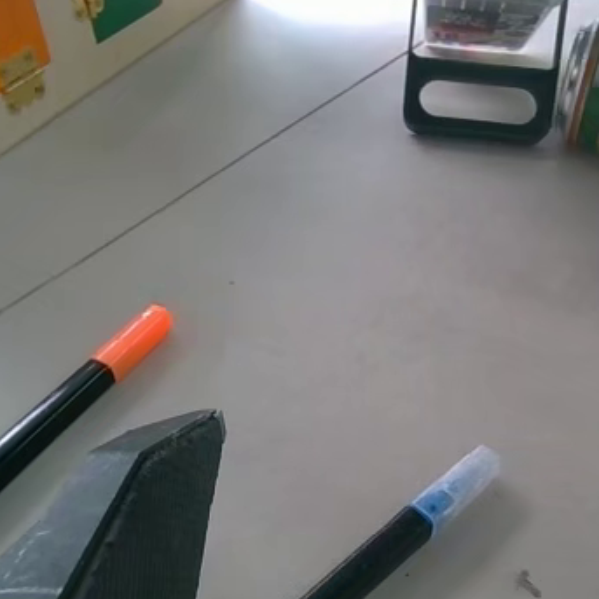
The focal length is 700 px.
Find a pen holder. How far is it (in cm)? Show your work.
Position in the image: (488, 27)
Endpoints: (410, 47), (559, 61)
Size in pixels = sqrt((559 - 410)**2 + (61 - 47)**2) = 150 px
True size ~ 7.6 cm
Depth = focal length * true size / size in pixels = 700 * 7.6 / 150 = 35.5 cm
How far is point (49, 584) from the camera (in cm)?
6.0
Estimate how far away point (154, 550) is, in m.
0.074
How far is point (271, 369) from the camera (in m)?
0.230
